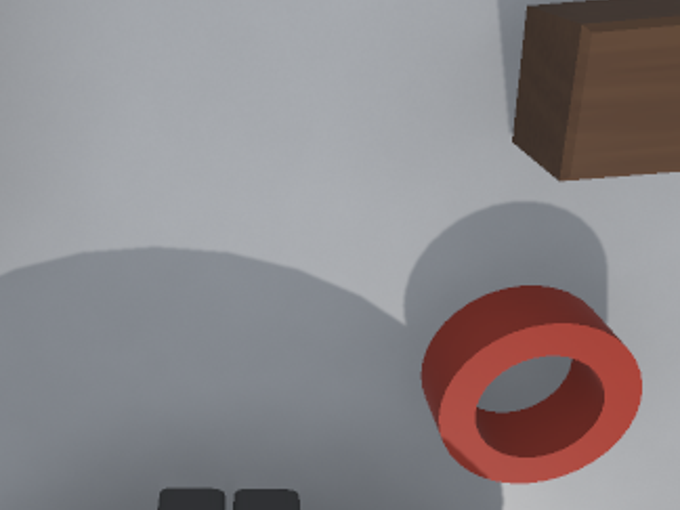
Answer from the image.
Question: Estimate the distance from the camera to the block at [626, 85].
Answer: Approximately 14.0 centimeters

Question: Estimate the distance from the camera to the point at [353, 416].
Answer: Approximately 20.3 centimeters

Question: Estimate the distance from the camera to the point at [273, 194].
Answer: Approximately 17.0 centimeters

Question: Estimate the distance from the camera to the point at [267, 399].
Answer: Approximately 19.6 centimeters

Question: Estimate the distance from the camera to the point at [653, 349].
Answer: Approximately 20.6 centimeters

